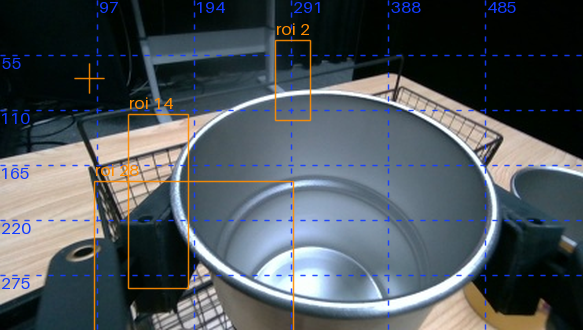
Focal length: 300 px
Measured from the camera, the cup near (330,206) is 0.11 metres away.
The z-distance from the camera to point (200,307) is 0.23 metres.
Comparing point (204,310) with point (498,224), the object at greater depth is point (204,310).
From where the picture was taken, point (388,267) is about 0.10 metres away.
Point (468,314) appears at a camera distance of 0.24 metres.
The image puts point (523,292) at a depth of 0.06 metres.
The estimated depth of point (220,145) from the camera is 0.08 metres.
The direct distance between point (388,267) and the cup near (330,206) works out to 0.03 metres.
